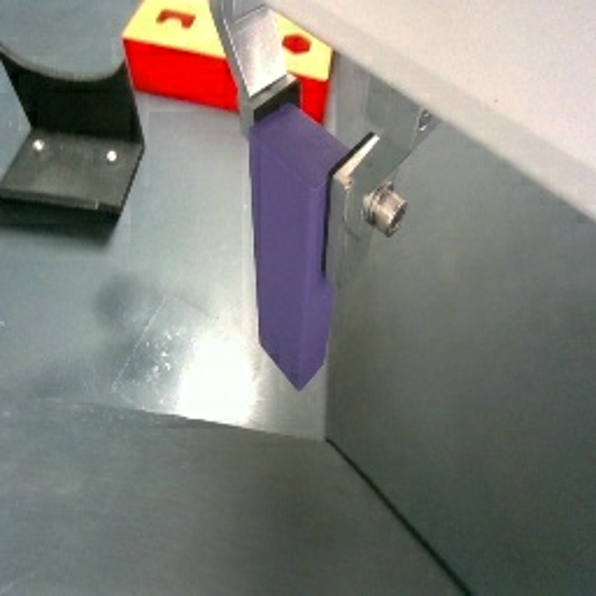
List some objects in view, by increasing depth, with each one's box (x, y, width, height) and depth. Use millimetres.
- black metal bracket: [0, 44, 144, 170]; 374 mm
- red and yellow box: [123, 0, 210, 121]; 392 mm

